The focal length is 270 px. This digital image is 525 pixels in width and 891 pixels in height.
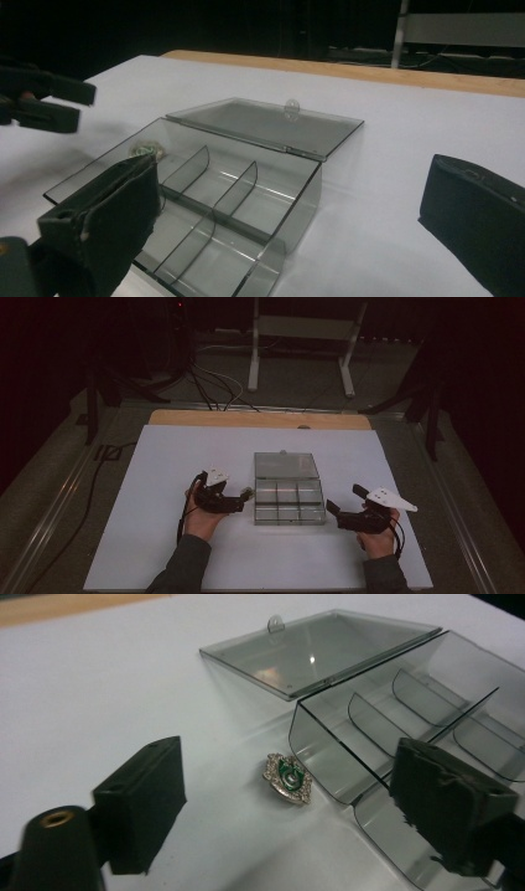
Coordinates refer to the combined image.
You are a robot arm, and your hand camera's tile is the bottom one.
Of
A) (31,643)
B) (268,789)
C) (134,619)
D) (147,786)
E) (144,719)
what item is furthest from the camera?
(134,619)

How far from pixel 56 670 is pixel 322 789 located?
8.87 inches

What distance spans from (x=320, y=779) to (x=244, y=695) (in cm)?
9.2

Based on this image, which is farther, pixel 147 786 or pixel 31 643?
pixel 31 643

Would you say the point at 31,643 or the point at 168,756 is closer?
the point at 168,756

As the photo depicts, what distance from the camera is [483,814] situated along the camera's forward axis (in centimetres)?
6.3

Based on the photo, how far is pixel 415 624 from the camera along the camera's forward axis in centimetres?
32.8

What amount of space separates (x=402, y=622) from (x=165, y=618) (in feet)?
0.906

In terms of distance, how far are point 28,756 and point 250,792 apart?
13.9cm

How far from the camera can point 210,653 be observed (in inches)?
9.68

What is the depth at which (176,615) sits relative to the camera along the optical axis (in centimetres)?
28.0

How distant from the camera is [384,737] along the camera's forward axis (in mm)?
207

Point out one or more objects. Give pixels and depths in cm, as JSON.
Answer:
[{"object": "little green pin", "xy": [289, 776], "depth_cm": 16.5}]

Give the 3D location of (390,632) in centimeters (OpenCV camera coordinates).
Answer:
(14.8, -12.7, 30.8)

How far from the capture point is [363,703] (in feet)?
0.742

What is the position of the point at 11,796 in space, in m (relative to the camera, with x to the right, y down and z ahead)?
(-0.140, 0.030, 0.149)

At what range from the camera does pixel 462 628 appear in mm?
337

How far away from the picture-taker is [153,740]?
18.2 cm
